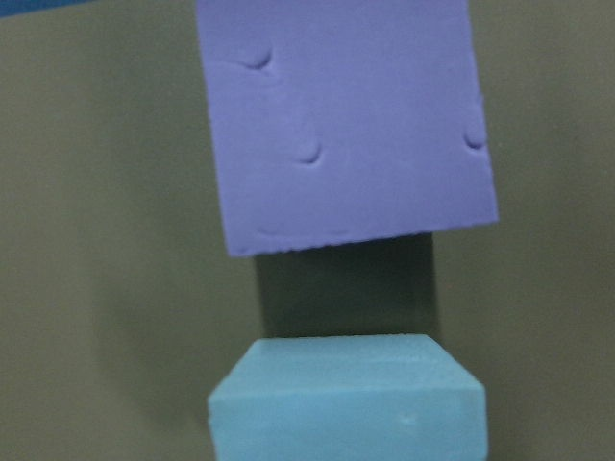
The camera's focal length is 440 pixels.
spatial distance the blue block at pixel 346,398 to the point at 112,350 = 10.4 cm
front-most of the point at 112,350, the purple block at pixel 346,126 = the purple block at pixel 346,126
far object the blue block at pixel 346,398 vs the point at 597,235 = the point at 597,235
true distance the purple block at pixel 346,126 to the point at 597,235 = 11.3 cm
camera depth of the point at 317,394 = 9.6 cm
